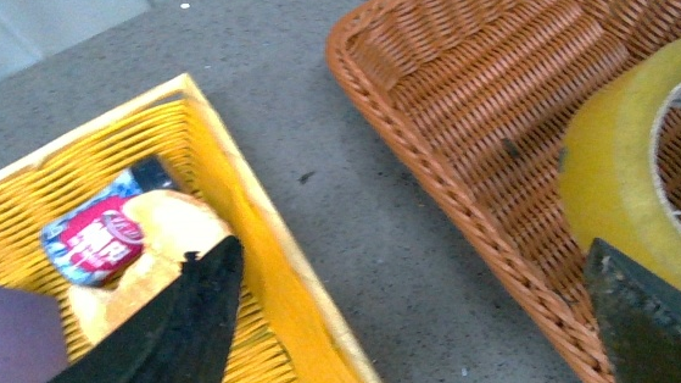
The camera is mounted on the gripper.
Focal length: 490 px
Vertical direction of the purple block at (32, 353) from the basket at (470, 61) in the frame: down
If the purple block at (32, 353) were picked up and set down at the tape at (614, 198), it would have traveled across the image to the right.
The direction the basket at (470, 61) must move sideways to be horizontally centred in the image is left.
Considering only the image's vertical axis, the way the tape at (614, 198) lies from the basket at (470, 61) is down.
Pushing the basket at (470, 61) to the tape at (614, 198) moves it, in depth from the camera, closer
